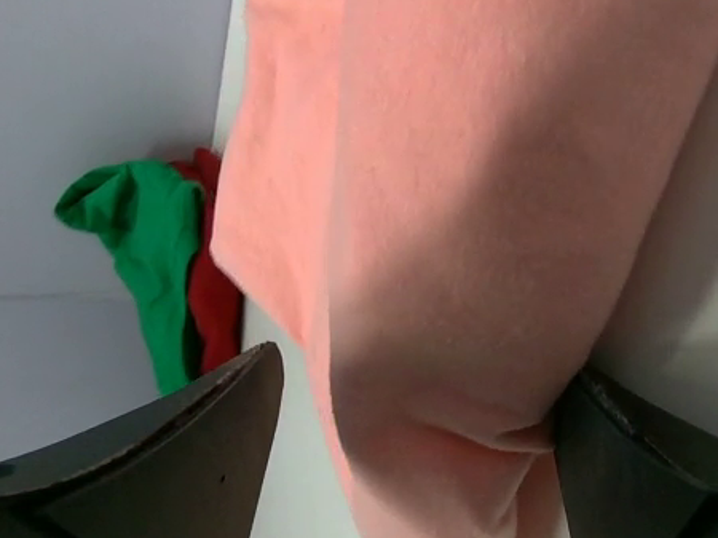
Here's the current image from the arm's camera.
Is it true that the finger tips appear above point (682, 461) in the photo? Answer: Yes
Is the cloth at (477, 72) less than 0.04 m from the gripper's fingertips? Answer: No
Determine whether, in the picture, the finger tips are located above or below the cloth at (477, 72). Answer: Below
